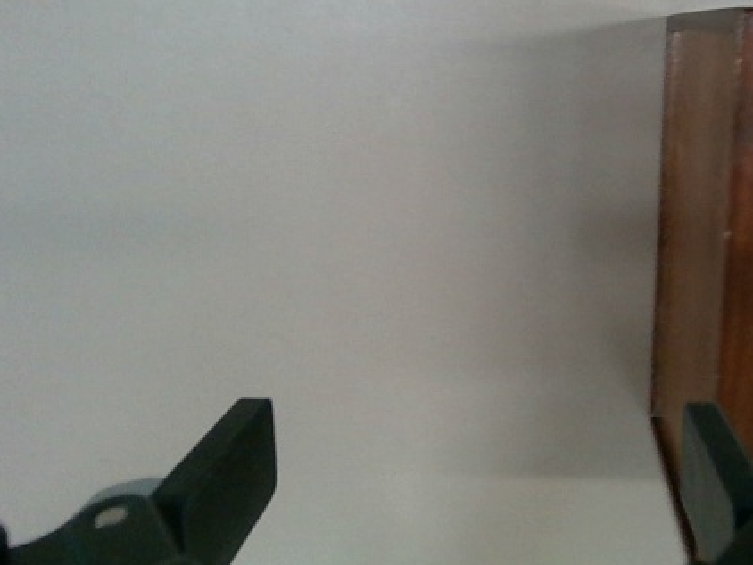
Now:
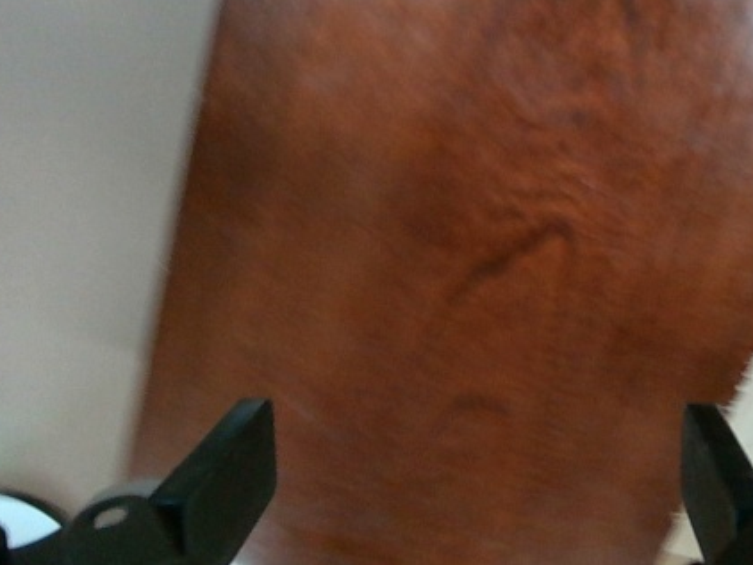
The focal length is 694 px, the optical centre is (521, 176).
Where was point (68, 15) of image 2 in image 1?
[410, 206]
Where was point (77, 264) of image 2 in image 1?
[457, 414]
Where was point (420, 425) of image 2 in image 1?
out of view
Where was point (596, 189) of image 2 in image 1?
out of view
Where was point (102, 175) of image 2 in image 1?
[464, 331]
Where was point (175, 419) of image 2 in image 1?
hidden
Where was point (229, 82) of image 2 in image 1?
[749, 216]
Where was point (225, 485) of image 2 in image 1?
on the gripper
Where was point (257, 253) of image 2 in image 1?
out of view
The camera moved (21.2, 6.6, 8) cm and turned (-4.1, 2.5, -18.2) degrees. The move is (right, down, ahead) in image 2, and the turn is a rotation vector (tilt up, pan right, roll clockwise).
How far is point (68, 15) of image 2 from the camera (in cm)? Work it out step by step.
Match in image 1: (410, 206)
Lens distortion: small
With the camera's turn undone = (410, 206) rotated by (4.1, -2.5, 18.2) degrees = (383, 116)
Parallax in x = 383 - 68 = 315 px
Pixels from centre = 383 - 521 = -138 px
Depth = (focal length · move right - pixels from centre · move ahead) / parallax = (694 · 21.2 - (-138) · 8) / 315 = (14712.8 - (-1104)) / 315 = 15816.8 / 315 = 50.2 cm
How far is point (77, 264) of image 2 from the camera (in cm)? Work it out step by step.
Match in image 1: (457, 414)
Lens distortion: small
With the camera's turn undone = (457, 414) rotated by (4.1, -2.5, 18.2) degrees = (366, 326)
Parallax in x = 366 - 77 = 289 px
Pixels from centre = 366 - 521 = -155 px
Depth = (focal length · move right - pixels from centre · move ahead) / parallax = (694 · 21.2 - (-155) · 8) / 289 = (14712.8 - (-1240)) / 289 = 15952.8 / 289 = 55.2 cm
